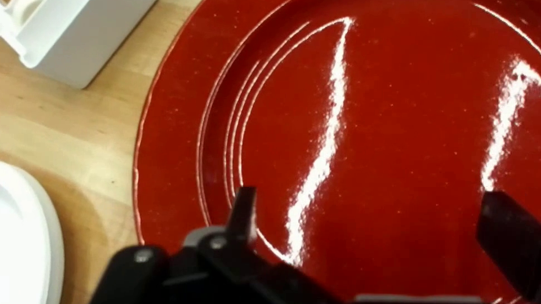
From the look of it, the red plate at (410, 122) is 19 cm from the camera.
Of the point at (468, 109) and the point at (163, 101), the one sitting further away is the point at (163, 101).
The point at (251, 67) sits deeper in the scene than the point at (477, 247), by 6 cm.
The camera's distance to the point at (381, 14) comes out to 22 cm.
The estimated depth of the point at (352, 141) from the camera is 20 cm.
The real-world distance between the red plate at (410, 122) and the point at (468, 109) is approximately 3 cm.
